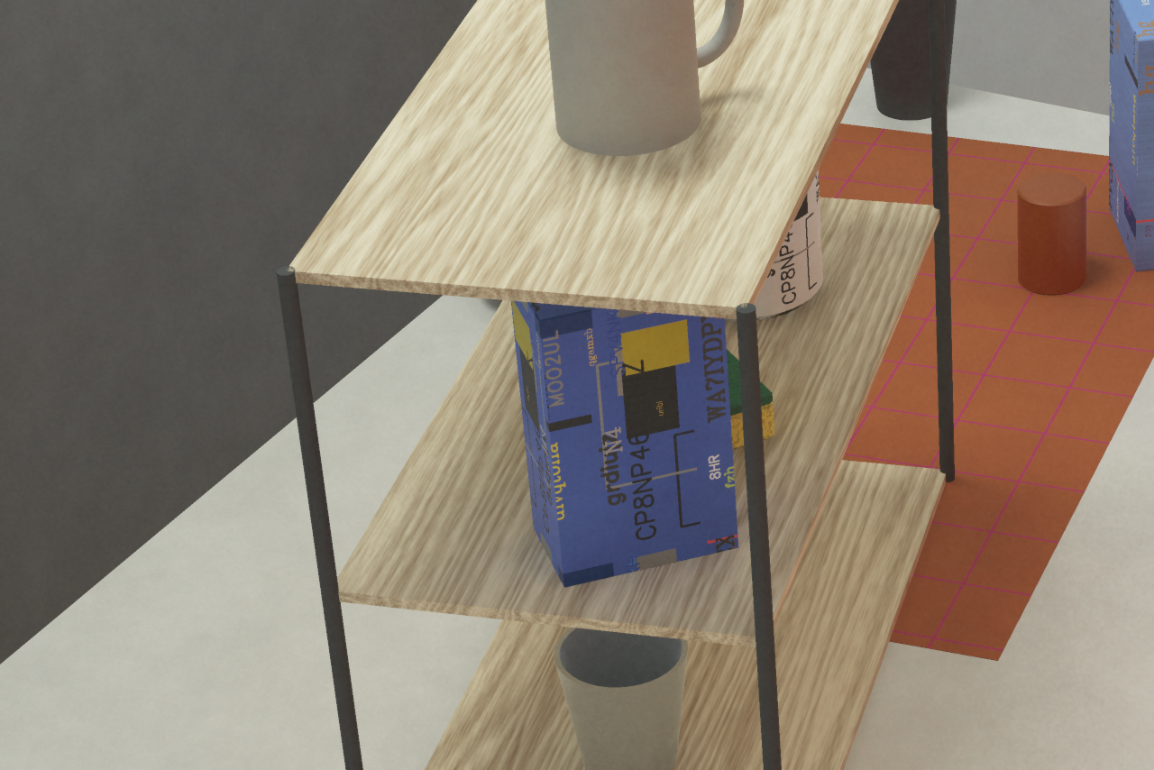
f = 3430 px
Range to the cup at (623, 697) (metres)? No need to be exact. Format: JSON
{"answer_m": 1.9}
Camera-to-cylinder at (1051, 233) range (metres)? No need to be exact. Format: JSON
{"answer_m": 2.3}
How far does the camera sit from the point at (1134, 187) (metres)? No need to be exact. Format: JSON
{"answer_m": 2.3}
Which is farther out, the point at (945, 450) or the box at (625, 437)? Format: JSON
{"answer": "point at (945, 450)"}
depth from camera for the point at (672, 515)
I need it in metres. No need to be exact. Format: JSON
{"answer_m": 1.7}
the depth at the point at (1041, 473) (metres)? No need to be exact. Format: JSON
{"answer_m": 2.2}
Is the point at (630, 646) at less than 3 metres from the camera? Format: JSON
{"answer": true}
